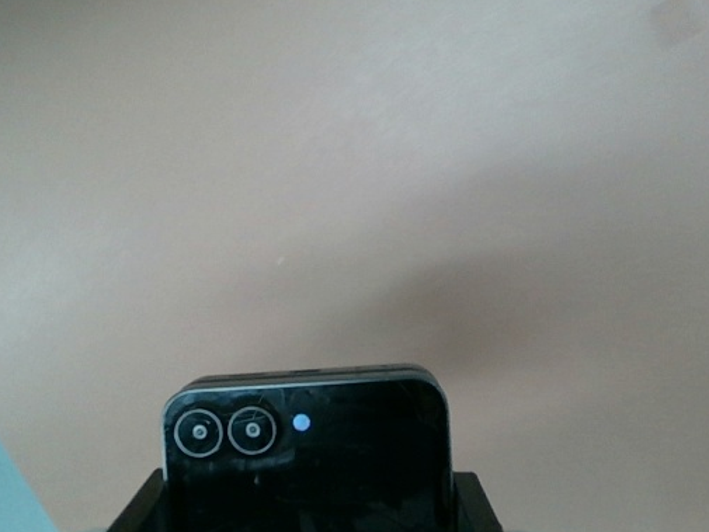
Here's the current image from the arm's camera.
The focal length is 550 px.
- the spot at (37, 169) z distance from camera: 459 millimeters
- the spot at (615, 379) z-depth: 423 millimeters
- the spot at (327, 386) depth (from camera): 128 millimeters
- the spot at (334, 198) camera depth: 426 millimeters
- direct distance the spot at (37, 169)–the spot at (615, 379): 505 millimeters
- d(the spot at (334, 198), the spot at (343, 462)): 314 millimeters
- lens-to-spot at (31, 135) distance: 453 millimeters
